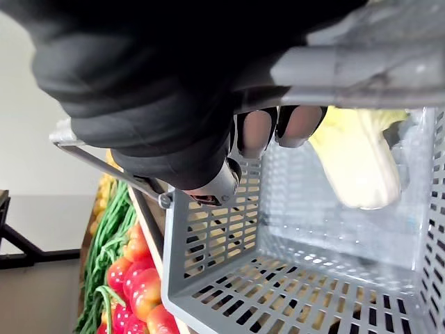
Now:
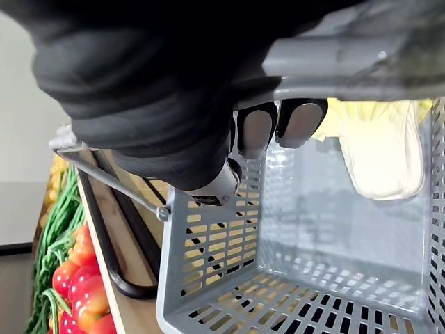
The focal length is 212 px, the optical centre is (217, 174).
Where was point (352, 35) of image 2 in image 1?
on the gripper
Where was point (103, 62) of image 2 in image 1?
on the gripper
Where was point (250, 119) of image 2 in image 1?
on the gripper
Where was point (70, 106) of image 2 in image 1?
on the gripper
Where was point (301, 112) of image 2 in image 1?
on the gripper
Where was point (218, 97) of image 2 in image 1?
on the gripper
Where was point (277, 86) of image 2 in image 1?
on the gripper
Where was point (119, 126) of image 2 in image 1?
on the gripper
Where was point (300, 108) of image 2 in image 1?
on the gripper
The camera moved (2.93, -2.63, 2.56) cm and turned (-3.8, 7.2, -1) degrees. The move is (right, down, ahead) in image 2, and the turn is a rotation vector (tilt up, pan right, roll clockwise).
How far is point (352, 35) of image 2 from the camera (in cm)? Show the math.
In image 1: it moves with the camera, so can't triangulate
Estimated depth ~ 5.9 cm
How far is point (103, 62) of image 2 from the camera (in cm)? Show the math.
In image 1: it moves with the camera, so can't triangulate
Estimated depth ~ 4.4 cm
